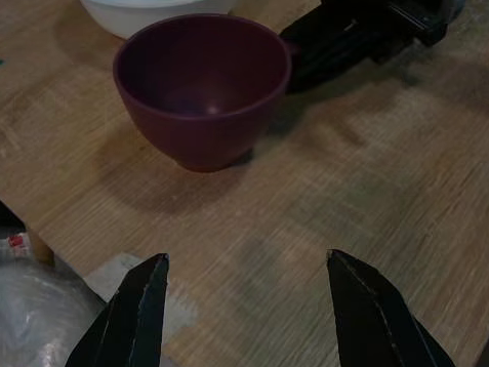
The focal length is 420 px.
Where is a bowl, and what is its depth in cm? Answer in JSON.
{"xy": [201, 79], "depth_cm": 27.6}
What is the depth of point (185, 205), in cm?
24.8
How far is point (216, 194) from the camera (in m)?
0.25
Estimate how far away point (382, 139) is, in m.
0.27
